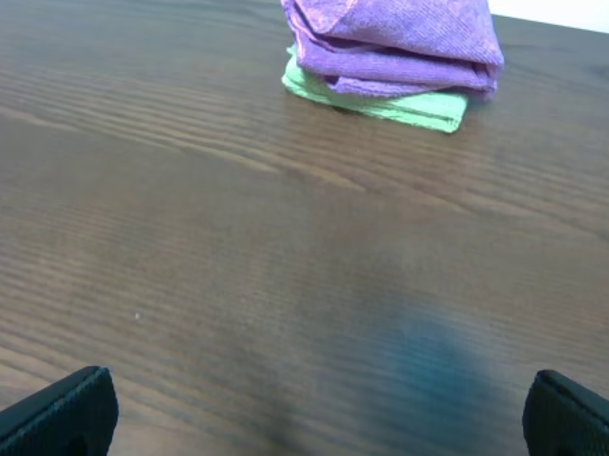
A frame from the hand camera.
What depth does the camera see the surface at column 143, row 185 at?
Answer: 308mm from the camera.
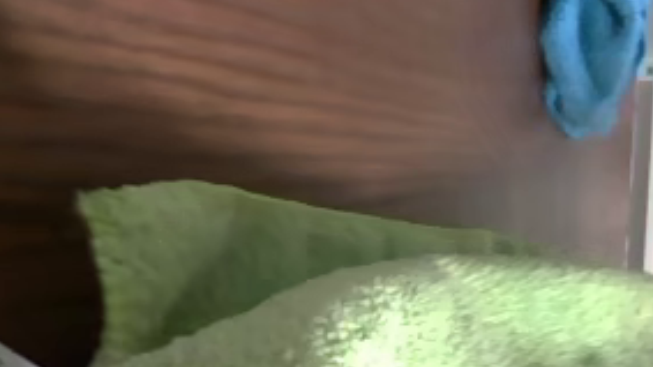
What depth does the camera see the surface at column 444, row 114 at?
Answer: 298mm from the camera.
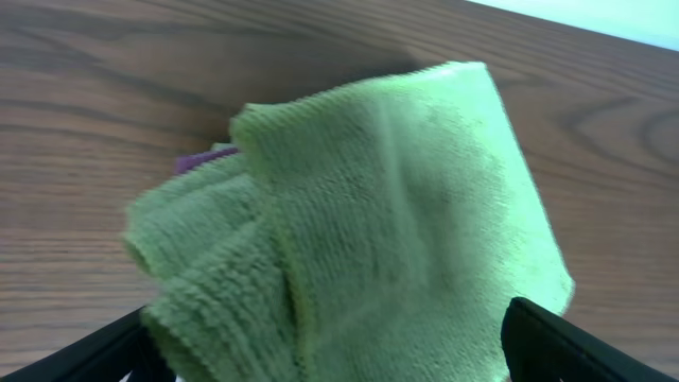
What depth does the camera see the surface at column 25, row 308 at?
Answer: 182mm from the camera.
